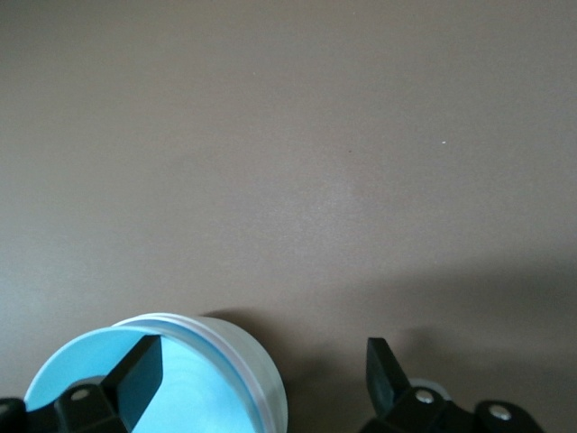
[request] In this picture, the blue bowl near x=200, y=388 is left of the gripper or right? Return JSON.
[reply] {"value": "left"}
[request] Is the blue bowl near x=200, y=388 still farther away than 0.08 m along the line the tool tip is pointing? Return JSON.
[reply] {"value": false}
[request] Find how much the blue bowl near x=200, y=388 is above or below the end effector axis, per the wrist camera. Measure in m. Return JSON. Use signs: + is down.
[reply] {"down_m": 0.045}
